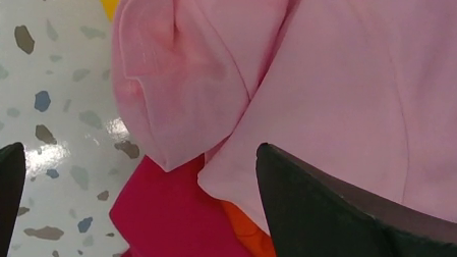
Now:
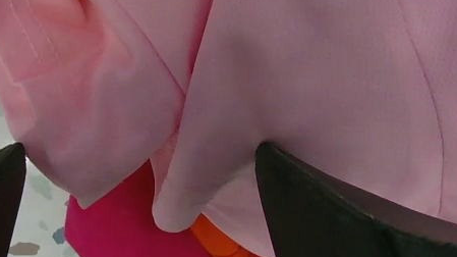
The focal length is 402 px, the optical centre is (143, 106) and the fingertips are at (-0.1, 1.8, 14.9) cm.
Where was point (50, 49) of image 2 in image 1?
[153, 59]
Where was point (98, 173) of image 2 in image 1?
[184, 146]
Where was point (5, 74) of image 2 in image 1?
[122, 70]
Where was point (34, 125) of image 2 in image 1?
[144, 107]
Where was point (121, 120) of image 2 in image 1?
[206, 113]
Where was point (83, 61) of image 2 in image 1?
[174, 71]
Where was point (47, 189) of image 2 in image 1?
[85, 180]
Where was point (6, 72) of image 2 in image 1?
[123, 68]
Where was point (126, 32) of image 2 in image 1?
[221, 55]
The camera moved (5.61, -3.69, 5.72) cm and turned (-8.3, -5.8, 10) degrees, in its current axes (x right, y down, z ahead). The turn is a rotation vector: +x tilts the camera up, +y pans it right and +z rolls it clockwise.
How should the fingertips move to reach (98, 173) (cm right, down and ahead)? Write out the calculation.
Same point in image 1: (184, 146)
Lens distortion: small
Without the rotation = (184, 146) rotated by (8.3, 5.8, -10) degrees = (227, 77)
Parallax in x = 227 - 98 = 129 px
Pixels from centre = 227 - 143 = 84 px
Depth = (focal length × move right - pixels from centre × move ahead) / parallax = (402 × 5.61 - 84 × 5.72) / 129 = (2255.22 - 480.48) / 129 = 1774.74 / 129 = 13.8 cm
Right of the camera = (x - centre x) × depth / focal length = (98 - 143) × 13.8 / 402 = -1.5 cm
Down from the camera = (y - centre y) × depth / focal length = (173 - 106) × 13.8 / 402 = 2.3 cm
Offset = (right, down, depth) - fingertips = (-1.5, 2.3, 13.8) - (-0.1, 1.8, 14.9) = (-1.4, 0.5, -1.1) cm
Is that point where the fingertips would close? yes
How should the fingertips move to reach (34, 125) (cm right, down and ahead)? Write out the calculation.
Same point in image 1: (144, 107)
Lens distortion: small
Without the rotation = (144, 107) rotated by (8.3, 5.8, -10) degrees = (180, 45)
Parallax in x = 180 - 34 = 146 px
Pixels from centre = 180 - 143 = 37 px
Depth = (focal length × move right - pixels from centre × move ahead) / parallax = (402 × 5.61 - 37 × 5.72) / 146 = (2255.22 - 211.64) / 146 = 2043.58 / 146 = 14.0 cm
Right of the camera = (x - centre x) × depth / focal length = (34 - 143) × 14.0 / 402 = -3.8 cm
Down from the camera = (y - centre y) × depth / focal length = (125 - 106) × 14.0 / 402 = 0.7 cm
Offset = (right, down, depth) - fingertips = (-3.8, 0.7, 14.0) - (-0.1, 1.8, 14.9) = (-3.7, -1.1, -0.9) cm
Is that point where the fingertips would close? maybe
